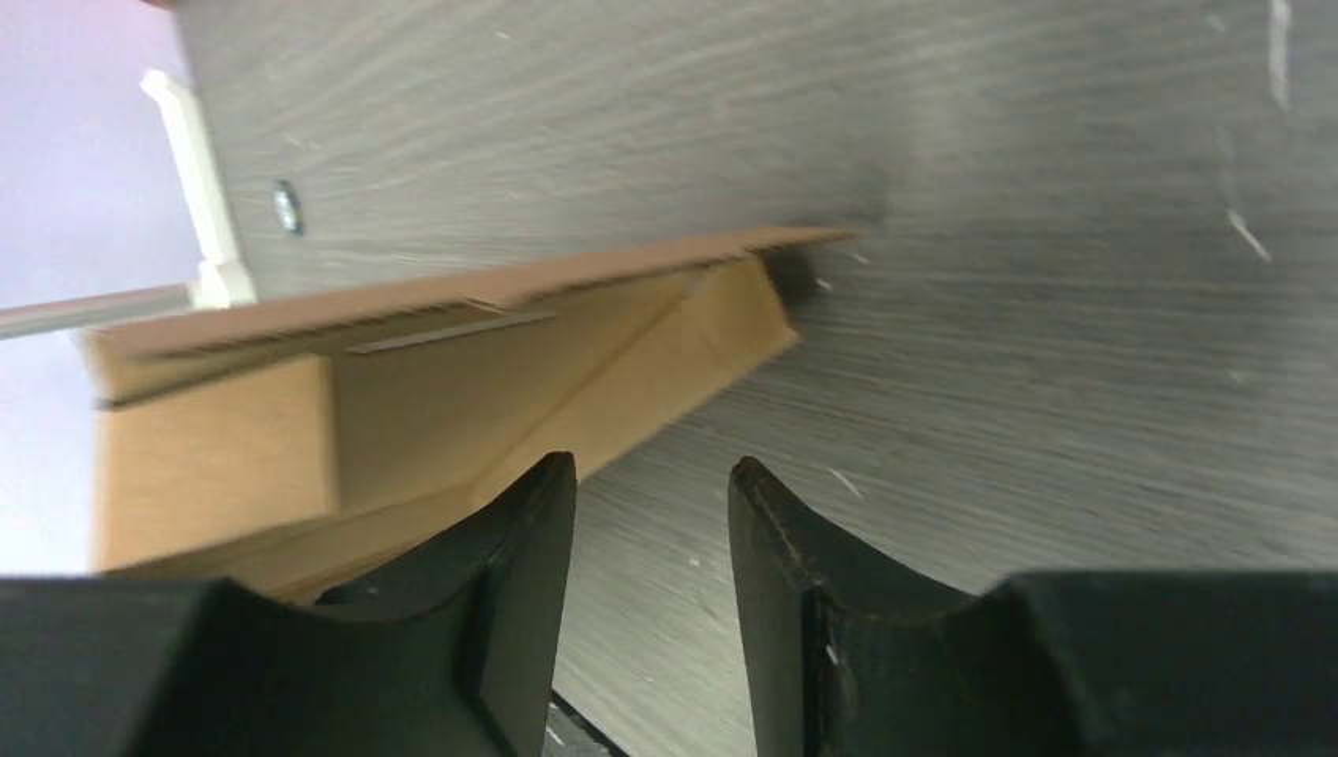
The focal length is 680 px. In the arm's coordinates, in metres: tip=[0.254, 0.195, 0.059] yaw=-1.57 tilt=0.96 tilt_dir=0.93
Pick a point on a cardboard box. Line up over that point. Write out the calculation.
Cardboard box: pixel (276, 434)
Spot straight below the gripper: (790, 411)
Offset right in the picture ~ -0.004 m
Offset up in the picture ~ 0.027 m, after correcting for the viewing angle (in raw pixels, the point is below the landing spot)
Picture right, in the arm's axes = (cos(yaw), sin(yaw)) = (cos(-1.57), sin(-1.57)) = (0.001, -1.000)
Picture up, in the arm's axes = (-sin(yaw), cos(yaw)) = (1.000, 0.001)
Move = offset right * picture right + offset up * picture up = -0.004 * (0.001, -1.000) + 0.027 * (1.000, 0.001) = (0.027, 0.004) m
Goal = tip + move = (0.254, 0.195) + (0.027, 0.004) = (0.281, 0.199) m
Length of the move = sqrt(0.027**2 + 0.004**2) = 0.027 m
Lined up before the move (within 0.02 m)? 0.027 >= 0.02, so no
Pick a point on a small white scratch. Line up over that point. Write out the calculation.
Small white scratch: pixel (1233, 216)
Spot straight below the gripper: (790, 411)
Offset right in the picture ~ 0.081 m
Offset up in the picture ~ 0.058 m
Picture right, in the arm's axes = (cos(yaw), sin(yaw)) = (cos(-1.57), sin(-1.57)) = (0.001, -1.000)
Picture up, in the arm's axes = (-sin(yaw), cos(yaw)) = (1.000, 0.001)
Move = offset right * picture right + offset up * picture up = 0.081 * (0.001, -1.000) + 0.058 * (1.000, 0.001) = (0.058, -0.081) m
Goal = tip + move = (0.254, 0.195) + (0.058, -0.081) = (0.312, 0.114) m
Length of the move = sqrt(0.058**2 + (-0.081)**2) = 0.100 m
Lined up before the move (within 0.02 m)? 0.100 >= 0.02, so no
